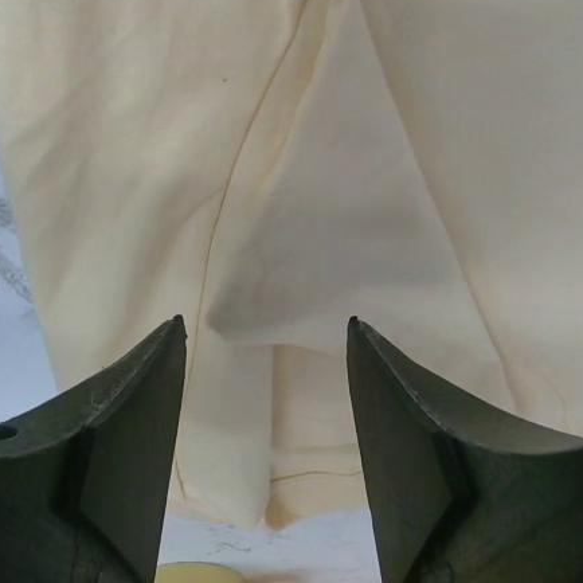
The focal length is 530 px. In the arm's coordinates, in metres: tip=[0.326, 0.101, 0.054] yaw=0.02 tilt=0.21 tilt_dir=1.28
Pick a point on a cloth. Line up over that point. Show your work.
Cloth: at (433, 139)
Spot straight below the gripper: (258, 262)
Offset right in the image ≈ 0.055 m
Offset up in the image ≈ 0.038 m
Image right, in the arm's axes = (cos(yaw), sin(yaw)) = (cos(0.02), sin(0.02)) = (1.000, 0.020)
Image up, in the arm's axes = (-sin(yaw), cos(yaw)) = (-0.020, 1.000)
Move = offset right × image right + offset up × image up = 0.055 × (1.000, 0.020) + 0.038 × (-0.020, 1.000) = (0.054, 0.039) m
Target = tip + move = (0.326, 0.101) + (0.054, 0.039) = (0.380, 0.140) m
Distance to move = √(0.054² + 0.039²) = 0.067 m
Already lined up (within 0.02 m)? 0.067 ≥ 0.02, so no
